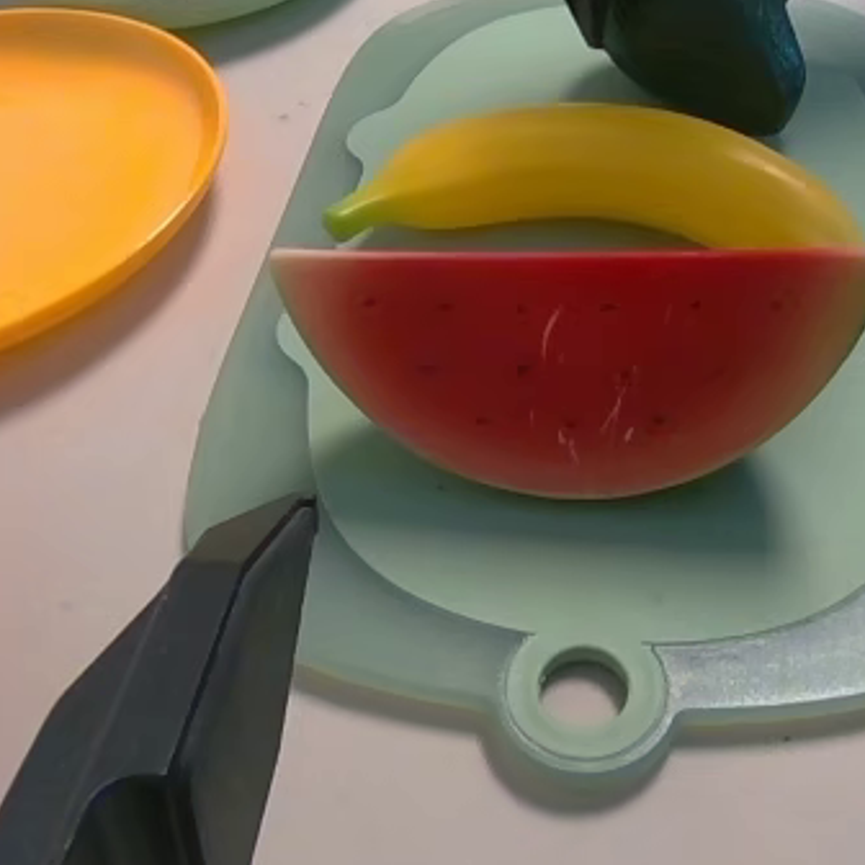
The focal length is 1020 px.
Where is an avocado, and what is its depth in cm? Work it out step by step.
Pixel: (698, 32)
Edges: (611, 7), (790, 25)
Apparent size = √((790 − 611)² + (25 − 7)²) = 180 px
Physical size ≈ 6.0 cm
Distance from the camera = focal length × physical size ÷ apparent size = 1020 × 6.0 ÷ 180 = 34.0 cm
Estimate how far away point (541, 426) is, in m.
0.23
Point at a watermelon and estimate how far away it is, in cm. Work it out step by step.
Pixel: (554, 374)
Edges: (328, 375), (833, 372)
Apparent size = √((833 − 328)² + (375 − 372)²) = 505 px
Physical size ≈ 11.0 cm
Distance from the camera = focal length × physical size ÷ apparent size = 1020 × 11.0 ÷ 505 = 22.2 cm
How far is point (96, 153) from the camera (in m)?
0.36
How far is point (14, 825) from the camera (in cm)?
7.4
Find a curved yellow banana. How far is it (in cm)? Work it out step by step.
Pixel: (675, 173)
Edges: (383, 169), (818, 178)
Apparent size = √((818 − 383)² + (178 − 169)²) = 435 px
Physical size ≈ 13.1 cm
Distance from the camera = focal length × physical size ÷ apparent size = 1020 × 13.1 ÷ 435 = 30.7 cm
